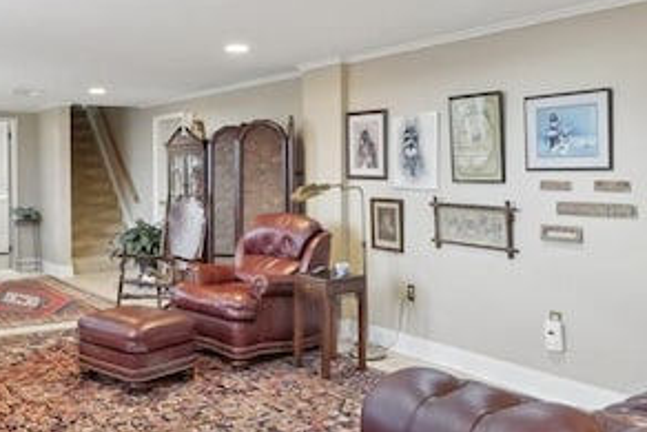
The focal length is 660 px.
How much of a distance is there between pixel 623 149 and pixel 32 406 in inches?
139

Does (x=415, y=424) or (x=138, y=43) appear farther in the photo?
(x=138, y=43)

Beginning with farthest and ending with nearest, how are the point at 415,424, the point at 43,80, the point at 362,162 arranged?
the point at 43,80
the point at 362,162
the point at 415,424

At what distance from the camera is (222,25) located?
399 cm

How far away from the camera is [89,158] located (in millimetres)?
9038

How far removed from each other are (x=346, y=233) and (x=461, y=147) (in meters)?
1.33

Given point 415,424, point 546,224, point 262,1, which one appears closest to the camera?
point 415,424

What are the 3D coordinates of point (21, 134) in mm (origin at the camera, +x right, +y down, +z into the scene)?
(-4303, -1165, 8948)

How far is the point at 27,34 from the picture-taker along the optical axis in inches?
161

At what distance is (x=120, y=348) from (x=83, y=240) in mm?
5359

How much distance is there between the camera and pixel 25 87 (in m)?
6.66

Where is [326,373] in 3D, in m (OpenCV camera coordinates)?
(0.00, 1.00, 4.33)

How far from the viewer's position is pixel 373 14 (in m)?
3.82

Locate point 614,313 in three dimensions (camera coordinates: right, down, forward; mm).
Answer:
(1546, 514, 3795)

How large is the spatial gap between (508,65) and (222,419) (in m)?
2.70

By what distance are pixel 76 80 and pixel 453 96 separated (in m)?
3.78

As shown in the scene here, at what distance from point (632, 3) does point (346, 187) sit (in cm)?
240

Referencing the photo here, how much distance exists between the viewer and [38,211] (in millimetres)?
8916

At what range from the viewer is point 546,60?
13.1 feet

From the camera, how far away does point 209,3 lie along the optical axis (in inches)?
136

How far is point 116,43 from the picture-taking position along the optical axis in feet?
14.6

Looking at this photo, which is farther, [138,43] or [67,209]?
[67,209]

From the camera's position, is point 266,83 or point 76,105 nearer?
point 266,83
